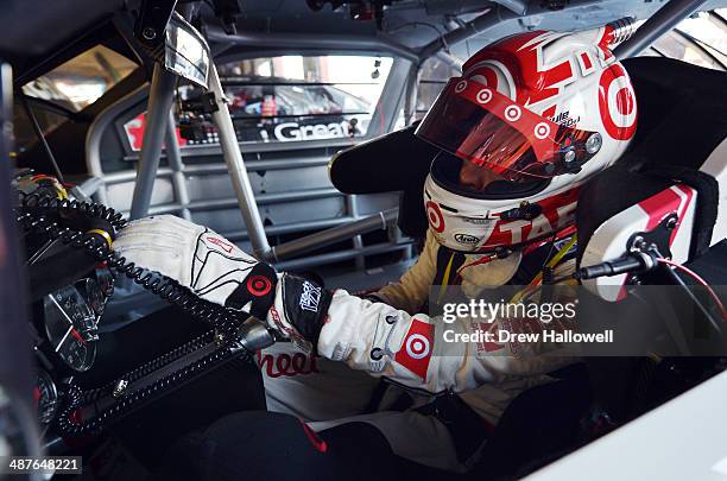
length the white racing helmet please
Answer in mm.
Probably 342 millimetres.
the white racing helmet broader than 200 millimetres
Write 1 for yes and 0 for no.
1
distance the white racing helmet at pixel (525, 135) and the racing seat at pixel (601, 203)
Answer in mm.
My estimate is 154 millimetres.
